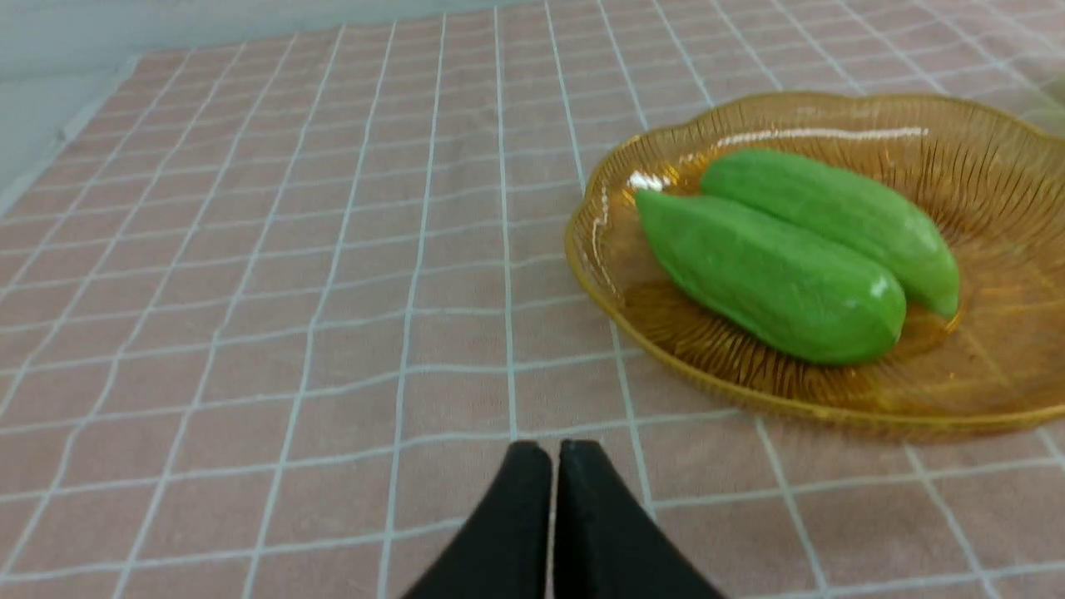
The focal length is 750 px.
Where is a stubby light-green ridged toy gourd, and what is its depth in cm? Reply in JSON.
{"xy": [789, 284], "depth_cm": 28.6}
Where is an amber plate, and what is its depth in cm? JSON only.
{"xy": [970, 377], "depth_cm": 29.1}
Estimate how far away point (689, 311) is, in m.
0.34
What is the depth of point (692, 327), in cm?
33.0
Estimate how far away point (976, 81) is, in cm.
47.5
